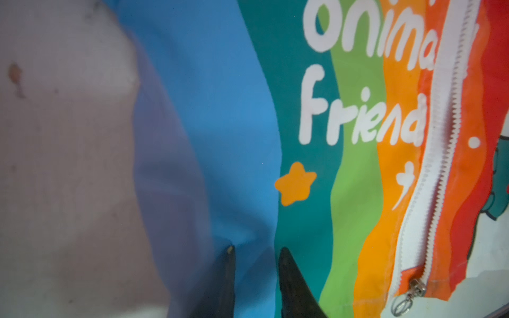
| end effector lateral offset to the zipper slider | Right: 149 mm. |
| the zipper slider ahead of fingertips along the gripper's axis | 31 mm. |
